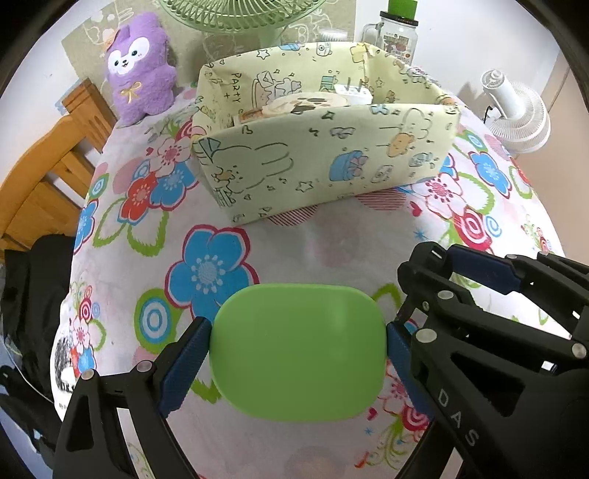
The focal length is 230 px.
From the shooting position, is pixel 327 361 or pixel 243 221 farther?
pixel 243 221

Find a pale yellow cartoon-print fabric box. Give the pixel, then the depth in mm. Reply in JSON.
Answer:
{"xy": [331, 162], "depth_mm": 140}

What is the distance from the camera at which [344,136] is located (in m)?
0.121

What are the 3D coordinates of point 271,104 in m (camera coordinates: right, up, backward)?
(-0.023, 0.139, -0.171)

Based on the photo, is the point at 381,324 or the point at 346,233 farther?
the point at 346,233

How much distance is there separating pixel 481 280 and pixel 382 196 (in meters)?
0.123

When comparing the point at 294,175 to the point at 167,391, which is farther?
the point at 294,175

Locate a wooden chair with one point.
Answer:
(40, 177)

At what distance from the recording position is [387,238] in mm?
180

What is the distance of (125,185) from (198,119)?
201 mm

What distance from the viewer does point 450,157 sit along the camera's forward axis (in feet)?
0.712

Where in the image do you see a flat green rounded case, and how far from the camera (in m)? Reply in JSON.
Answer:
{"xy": [299, 349], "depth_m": 0.101}

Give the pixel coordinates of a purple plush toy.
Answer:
(140, 70)

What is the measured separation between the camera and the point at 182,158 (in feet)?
0.749

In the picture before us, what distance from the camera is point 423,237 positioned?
179 millimetres

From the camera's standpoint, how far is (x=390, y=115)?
10.9 centimetres

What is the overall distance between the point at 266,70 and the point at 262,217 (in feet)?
0.531

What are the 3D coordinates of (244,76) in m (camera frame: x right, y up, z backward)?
(-0.054, 0.187, -0.174)

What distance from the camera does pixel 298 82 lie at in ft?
0.648

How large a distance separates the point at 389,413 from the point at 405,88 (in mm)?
285

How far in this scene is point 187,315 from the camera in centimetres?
16.3
